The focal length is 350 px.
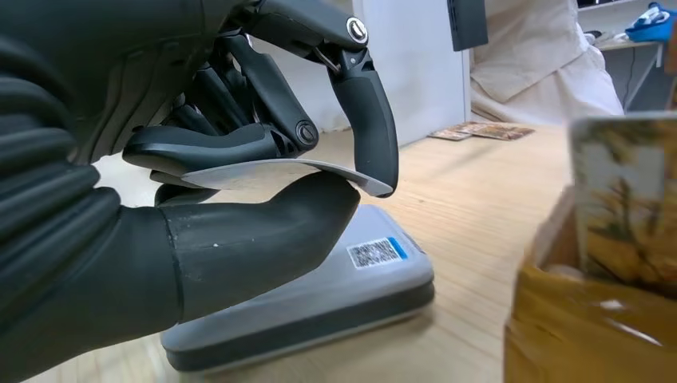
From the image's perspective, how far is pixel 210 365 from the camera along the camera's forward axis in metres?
0.143
